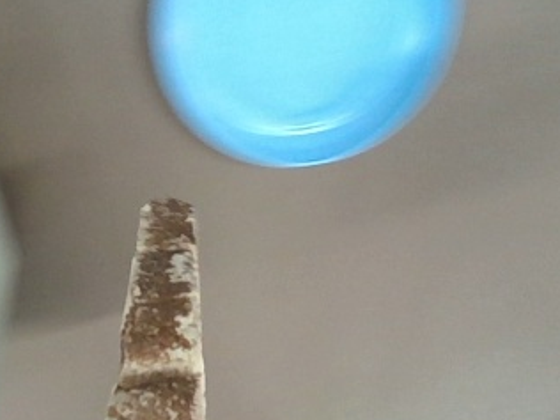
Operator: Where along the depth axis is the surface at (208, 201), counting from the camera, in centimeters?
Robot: 53 cm
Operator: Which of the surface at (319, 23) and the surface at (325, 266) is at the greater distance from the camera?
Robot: the surface at (325, 266)
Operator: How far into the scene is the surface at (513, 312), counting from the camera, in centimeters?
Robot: 65 cm
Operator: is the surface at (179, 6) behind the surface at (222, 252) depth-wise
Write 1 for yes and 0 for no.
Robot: 0
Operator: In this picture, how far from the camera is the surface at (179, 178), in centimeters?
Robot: 51 cm
